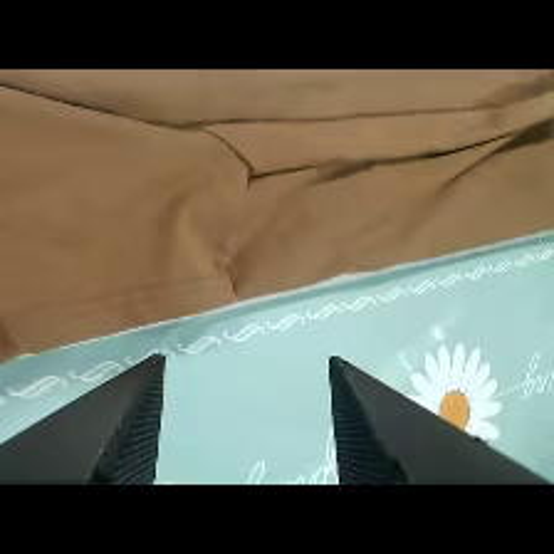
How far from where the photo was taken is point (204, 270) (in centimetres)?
39.2

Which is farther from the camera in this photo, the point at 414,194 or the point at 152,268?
the point at 414,194

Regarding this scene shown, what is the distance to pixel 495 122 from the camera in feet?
1.783

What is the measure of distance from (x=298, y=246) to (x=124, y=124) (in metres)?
0.146

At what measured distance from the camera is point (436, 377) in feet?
1.627

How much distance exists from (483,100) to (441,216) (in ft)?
0.404

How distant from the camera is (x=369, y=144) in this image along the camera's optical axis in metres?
0.468

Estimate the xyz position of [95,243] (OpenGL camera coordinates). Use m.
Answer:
(-0.098, 0.026, -0.357)

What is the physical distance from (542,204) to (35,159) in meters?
0.466

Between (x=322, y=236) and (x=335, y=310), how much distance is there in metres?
0.056

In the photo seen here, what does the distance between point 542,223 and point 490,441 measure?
215 millimetres

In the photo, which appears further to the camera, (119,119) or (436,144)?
(436,144)

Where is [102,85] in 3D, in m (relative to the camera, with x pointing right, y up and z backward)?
(-0.095, 0.123, -0.363)

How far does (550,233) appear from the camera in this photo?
580 mm

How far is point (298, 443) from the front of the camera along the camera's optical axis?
0.425 meters

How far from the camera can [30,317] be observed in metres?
0.337

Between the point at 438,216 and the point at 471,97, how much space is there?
117 millimetres

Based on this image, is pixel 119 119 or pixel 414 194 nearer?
pixel 119 119

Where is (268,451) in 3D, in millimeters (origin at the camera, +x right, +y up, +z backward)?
(7, -115, -412)

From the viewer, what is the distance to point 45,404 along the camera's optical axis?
13.36 inches

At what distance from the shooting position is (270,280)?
1.372ft
